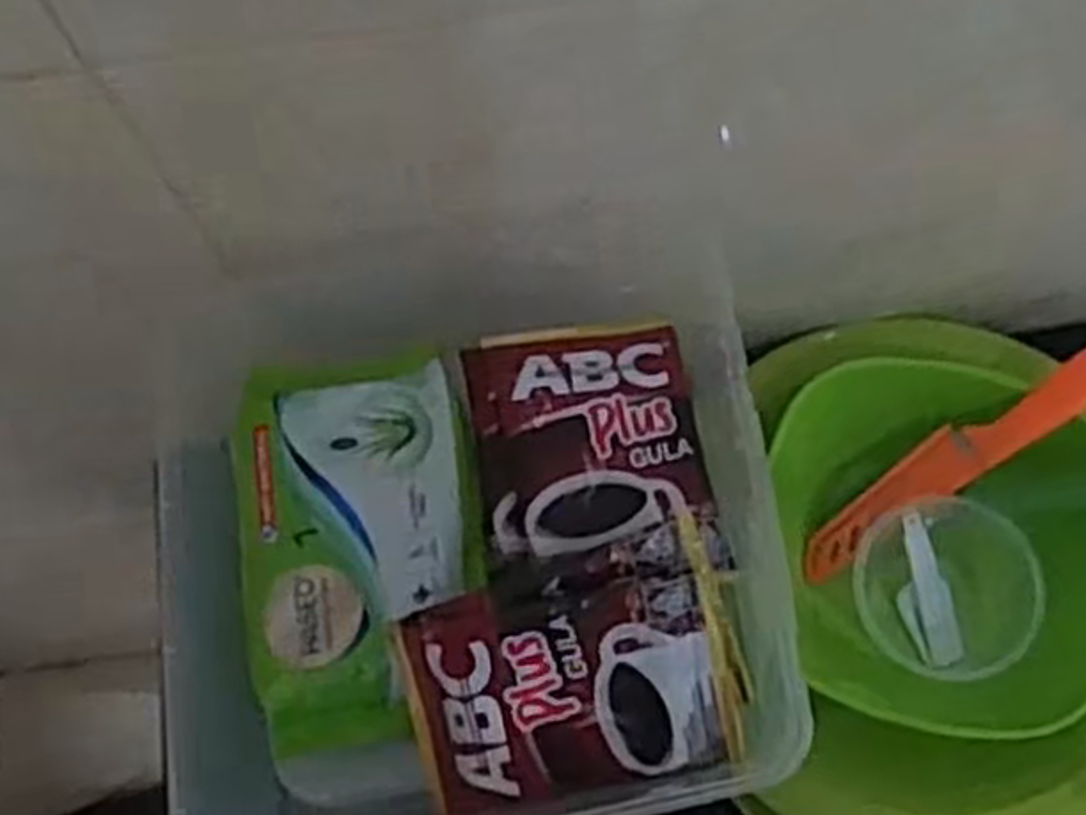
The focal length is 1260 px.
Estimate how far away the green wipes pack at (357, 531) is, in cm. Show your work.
Edge pixels: (347, 365), (383, 743)
Real size ≈ 13.1 cm
Size in pixels = √((383 − 347)² + (743 − 365)²) = 380 px
Distance = focal length × real size ÷ size in pixels = 1260 × 13.1 ÷ 380 = 43.4 cm
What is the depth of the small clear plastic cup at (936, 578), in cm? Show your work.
Edge pixels: (853, 588), (1045, 588)
Real size ≈ 8.2 cm
Size in pixels = 1045 − 853 = 192 px
Distance = focal length × real size ÷ size in pixels = 1260 × 8.2 ÷ 192 = 53.8 cm
